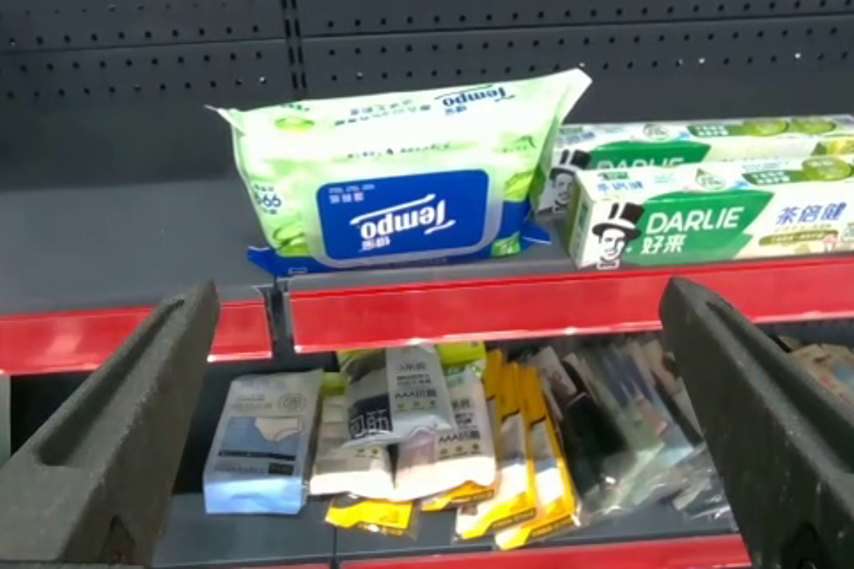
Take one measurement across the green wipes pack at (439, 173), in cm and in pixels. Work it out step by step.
Real size ≈ 17.6 cm
Edge pixels: (249, 195), (549, 161)
Apparent size = √((549 - 249)² + (195 - 161)²) = 302 px
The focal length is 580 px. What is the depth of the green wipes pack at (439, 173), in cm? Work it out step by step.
Distance from the camera = focal length · real size / apparent size = 580 · 17.6 / 302 = 33.8 cm
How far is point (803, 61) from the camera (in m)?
0.581
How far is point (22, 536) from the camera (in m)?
0.069
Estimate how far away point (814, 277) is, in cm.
37.7
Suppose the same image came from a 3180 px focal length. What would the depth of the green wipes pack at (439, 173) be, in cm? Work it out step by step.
Distance from the camera = focal length · real size / apparent size = 3180 · 17.6 / 302 = 185.3 cm
